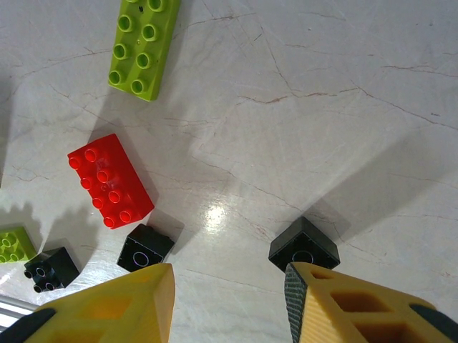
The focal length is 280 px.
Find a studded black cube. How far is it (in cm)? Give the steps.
Position in the image: (50, 268)
Opposite edges: (40, 253), (60, 288)
Size in the image = √((60 - 40)² + (288 - 253)²) = 40 px
Physical size ≈ 3.8 cm
Distance from the camera = focal length × physical size / size in the image = 280 × 3.8 / 40 = 26.6 cm
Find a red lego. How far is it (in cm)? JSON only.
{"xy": [109, 179], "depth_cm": 19.1}
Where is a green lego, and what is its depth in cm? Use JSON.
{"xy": [143, 44], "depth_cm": 16.7}
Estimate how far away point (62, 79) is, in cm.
20.0
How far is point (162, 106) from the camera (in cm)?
18.9
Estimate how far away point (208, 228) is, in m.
0.212
